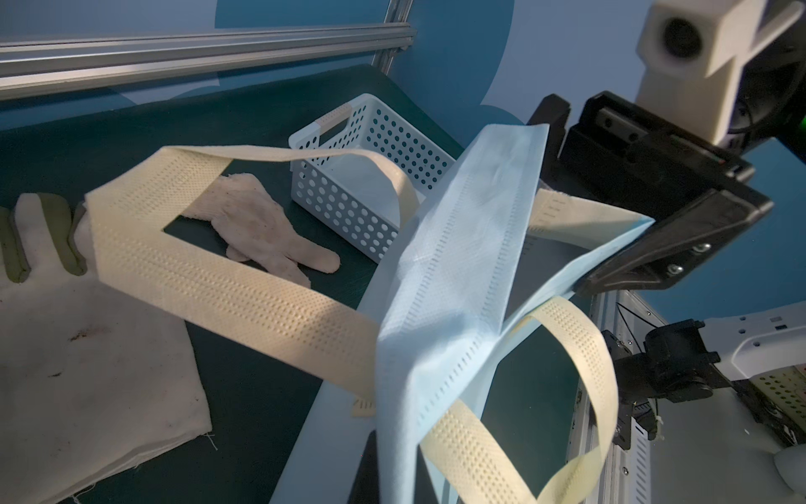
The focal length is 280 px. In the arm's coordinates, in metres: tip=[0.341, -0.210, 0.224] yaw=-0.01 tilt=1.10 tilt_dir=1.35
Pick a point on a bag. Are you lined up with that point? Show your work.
Bag: pixel (435, 334)
Where the gripper would land if lowered vertically: (398, 434)
Offset right in the image ≈ -0.001 m
Offset up in the image ≈ 0.022 m
Image right, in the arm's axes = (cos(yaw), sin(yaw)) = (cos(-0.01), sin(-0.01)) = (1.000, -0.010)
Image up, in the arm's axes = (-sin(yaw), cos(yaw)) = (0.010, 1.000)
Move = offset right × image right + offset up × image up = -0.001 × (1.000, -0.010) + 0.022 × (0.010, 1.000) = (-0.001, 0.022) m
Goal = tip + move = (0.341, -0.210) + (-0.001, 0.022) = (0.340, -0.188) m
Length of the move = √((-0.001)² + 0.022²) = 0.022 m
Lined up (within 0.02 m)? 0.022 ≥ 0.02, so no
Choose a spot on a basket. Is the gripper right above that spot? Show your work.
Basket: pixel (342, 190)
Where the gripper would land if lowered vertically: (398, 434)
Offset right in the image ≈ -0.014 m
Offset up in the image ≈ 0.250 m
Image right, in the arm's axes = (cos(yaw), sin(yaw)) = (cos(-0.01), sin(-0.01)) = (1.000, -0.010)
Image up, in the arm's axes = (-sin(yaw), cos(yaw)) = (0.010, 1.000)
Move = offset right × image right + offset up × image up = -0.014 × (1.000, -0.010) + 0.250 × (0.010, 1.000) = (-0.011, 0.250) m
Goal = tip + move = (0.341, -0.210) + (-0.011, 0.250) = (0.330, 0.040) m
Length of the move = √((-0.011)² + 0.250²) = 0.250 m
Lined up (within 0.02 m)? 0.250 ≥ 0.02, so no
